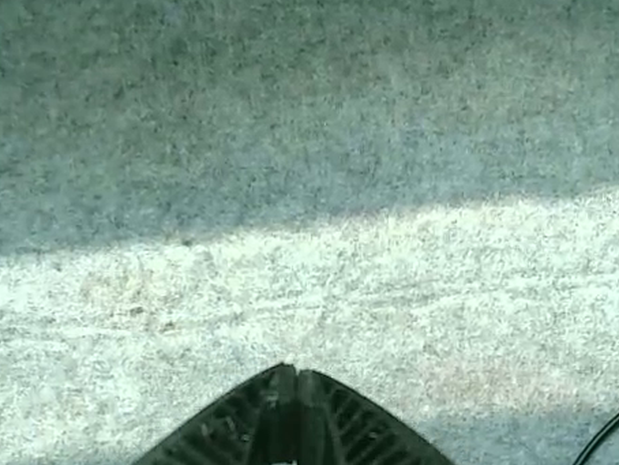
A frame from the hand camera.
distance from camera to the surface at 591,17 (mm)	272
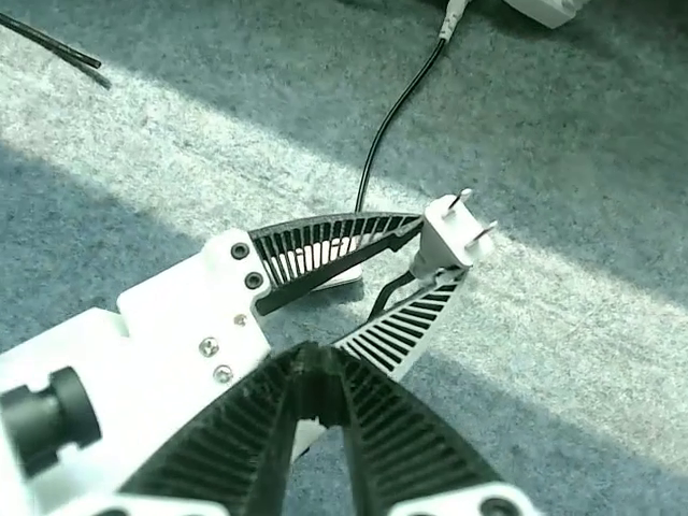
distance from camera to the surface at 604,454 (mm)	277
